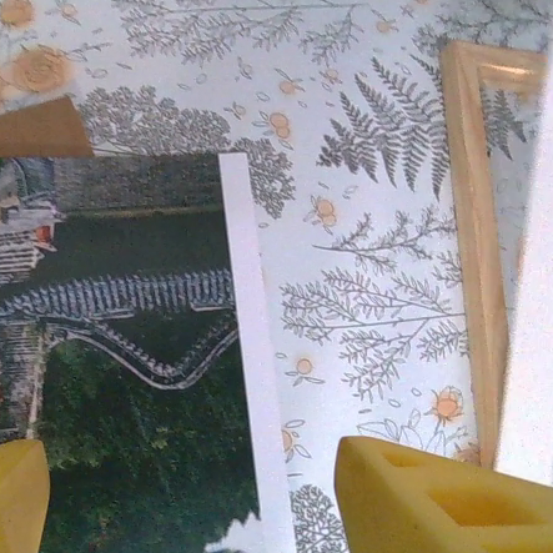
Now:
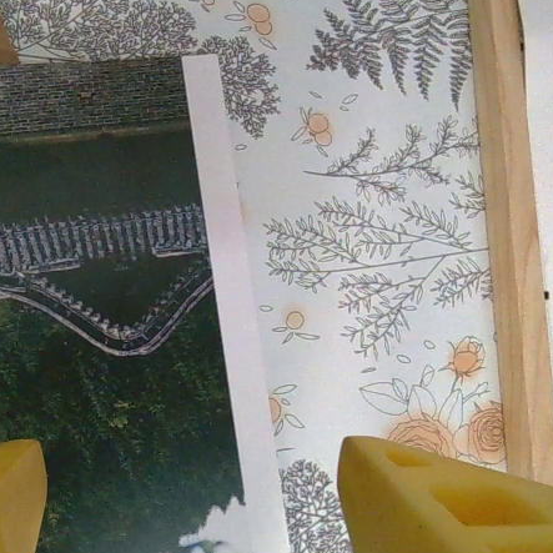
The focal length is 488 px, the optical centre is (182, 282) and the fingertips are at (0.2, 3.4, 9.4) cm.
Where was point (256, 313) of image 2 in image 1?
[272, 359]
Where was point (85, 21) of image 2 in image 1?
[145, 125]
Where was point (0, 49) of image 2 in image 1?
[80, 144]
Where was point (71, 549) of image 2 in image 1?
[116, 550]
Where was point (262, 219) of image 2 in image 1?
[279, 283]
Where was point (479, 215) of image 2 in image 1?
[458, 286]
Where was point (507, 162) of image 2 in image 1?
[477, 242]
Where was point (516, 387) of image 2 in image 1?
[489, 430]
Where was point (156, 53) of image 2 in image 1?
[199, 150]
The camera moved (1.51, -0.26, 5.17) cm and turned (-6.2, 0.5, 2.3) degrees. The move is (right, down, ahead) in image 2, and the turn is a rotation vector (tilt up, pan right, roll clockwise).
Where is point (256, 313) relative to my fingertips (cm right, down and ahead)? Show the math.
Match in image 1: (272, 359)
Lens distortion: small
With the camera's turn undone = (272, 359) rotated by (6.2, -0.5, -2.3) degrees = (269, 302)
Disparity in x = 269 - 256 = 13 px
Pixels from centre = 269 - 182 = 87 px
Depth = (focal length * move right - pixels from centre * move ahead) / disparity = (488 * 1.51 - 87 * 5.17) / 13 = (736.88 - 449.79) / 13 = 287.09 / 13 = 22.1 cm
Right of the camera = (x - centre x) * depth / focal length = (256 - 182) * 22.1 / 488 = 3.4 cm
Down from the camera = (y - centre y) * depth / focal length = (313 - 282) * 22.1 / 488 = 1.4 cm
Offset = (right, down, depth) - fingertips = (3.4, 1.4, 22.1) - (0.2, 3.4, 9.4) = (3.2, -2.0, 12.7) cm
Between the fingers? no
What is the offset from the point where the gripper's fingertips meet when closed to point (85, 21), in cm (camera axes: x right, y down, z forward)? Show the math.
Match in image 1: (145, 125)
Lens distortion: small
With the camera's turn undone = (145, 125) rotated by (6.2, -0.5, -2.3) degrees = (131, 66)
Disparity in x = 131 - 85 = 46 px
Pixels from centre = 131 - 182 = -51 px
Depth = (focal length * move right - pixels from centre * move ahead) / disparity = (488 * 1.51 - (-51) * 5.17) / 46 = (736.88 - (-263.67)) / 46 = 1000.55 / 46 = 21.8 cm
Right of the camera = (x - centre x) * depth / focal length = (85 - 182) * 21.8 / 488 = -4.3 cm
Down from the camera = (y - centre y) * depth / focal length = (21 - 282) * 21.8 / 488 = -11.7 cm
Offset = (right, down, depth) - fingertips = (-4.3, -11.7, 21.8) - (0.2, 3.4, 9.4) = (-4.5, -15.1, 12.4) cm
Between the fingers? no
